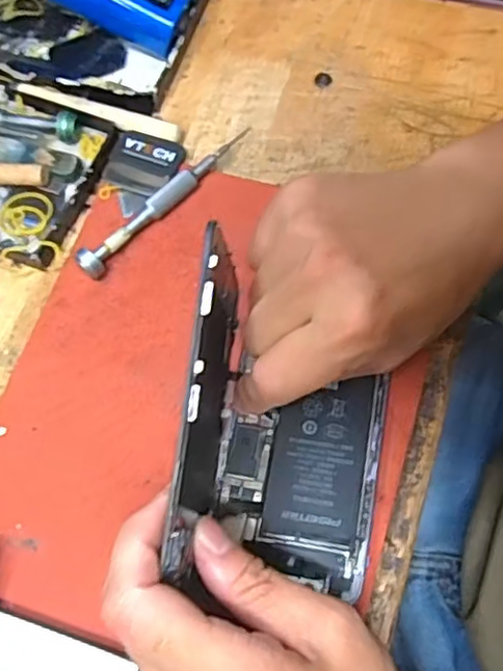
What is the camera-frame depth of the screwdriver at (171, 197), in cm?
37.6
